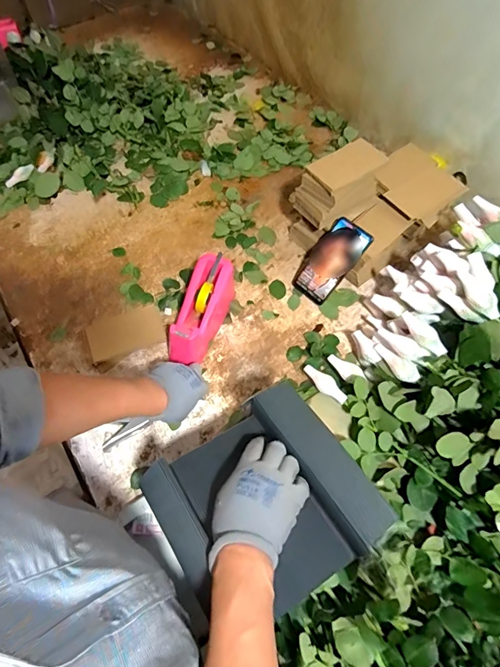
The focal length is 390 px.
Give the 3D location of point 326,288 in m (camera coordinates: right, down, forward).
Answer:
(0.146, -0.094, 0.807)

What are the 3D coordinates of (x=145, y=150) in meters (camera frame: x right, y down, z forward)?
(-0.278, -0.481, 0.973)

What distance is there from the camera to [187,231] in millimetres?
884

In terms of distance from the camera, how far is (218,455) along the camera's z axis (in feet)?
1.851

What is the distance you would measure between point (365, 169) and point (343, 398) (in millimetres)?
415

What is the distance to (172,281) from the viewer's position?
815 mm

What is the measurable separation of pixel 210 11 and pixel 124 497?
151.9cm

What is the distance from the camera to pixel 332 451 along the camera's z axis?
569 mm

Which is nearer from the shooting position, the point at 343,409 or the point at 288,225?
the point at 343,409

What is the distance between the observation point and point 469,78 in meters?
0.812

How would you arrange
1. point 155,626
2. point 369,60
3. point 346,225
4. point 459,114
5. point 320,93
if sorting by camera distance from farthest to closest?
1. point 320,93
2. point 369,60
3. point 459,114
4. point 346,225
5. point 155,626

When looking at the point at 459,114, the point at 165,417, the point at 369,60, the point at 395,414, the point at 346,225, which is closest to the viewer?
the point at 165,417

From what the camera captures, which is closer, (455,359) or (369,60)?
(455,359)

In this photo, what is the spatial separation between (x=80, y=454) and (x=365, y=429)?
46.7cm

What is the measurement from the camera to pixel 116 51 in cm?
116.3

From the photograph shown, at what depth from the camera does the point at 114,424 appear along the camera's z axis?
673 mm

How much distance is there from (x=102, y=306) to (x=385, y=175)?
639mm

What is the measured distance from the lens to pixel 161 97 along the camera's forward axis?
996 mm

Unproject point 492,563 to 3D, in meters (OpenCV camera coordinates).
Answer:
(0.307, 0.295, 0.577)

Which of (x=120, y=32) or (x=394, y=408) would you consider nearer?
(x=394, y=408)

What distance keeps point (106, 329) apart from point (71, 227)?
12.64 inches

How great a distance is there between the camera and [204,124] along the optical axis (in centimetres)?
106.3

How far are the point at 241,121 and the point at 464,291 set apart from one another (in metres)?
0.764
